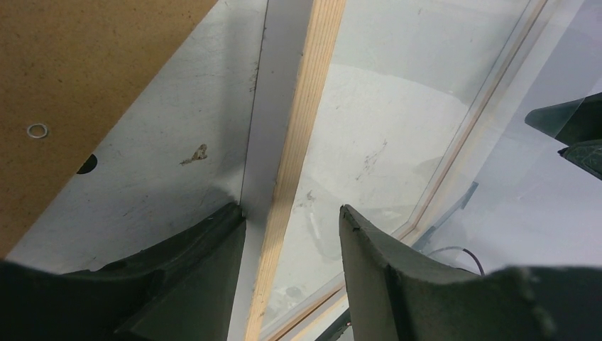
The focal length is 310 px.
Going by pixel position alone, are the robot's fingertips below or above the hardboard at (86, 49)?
Below.
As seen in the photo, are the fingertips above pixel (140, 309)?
Yes.
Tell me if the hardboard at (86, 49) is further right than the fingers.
No.
